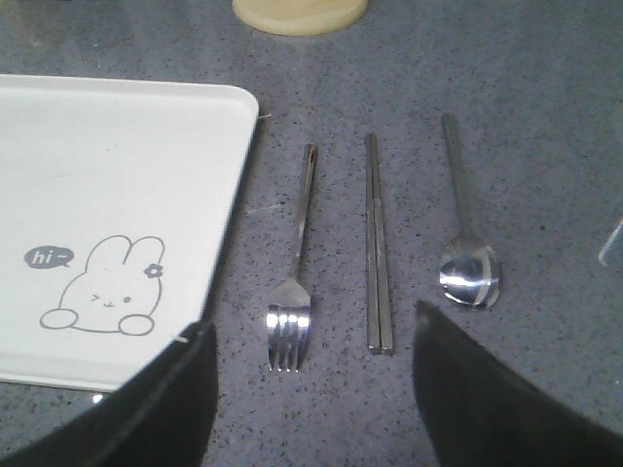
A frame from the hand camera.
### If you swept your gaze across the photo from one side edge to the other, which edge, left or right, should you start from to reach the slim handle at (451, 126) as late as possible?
left

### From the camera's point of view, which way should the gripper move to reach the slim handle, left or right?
right

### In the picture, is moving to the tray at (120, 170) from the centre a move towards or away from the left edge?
towards

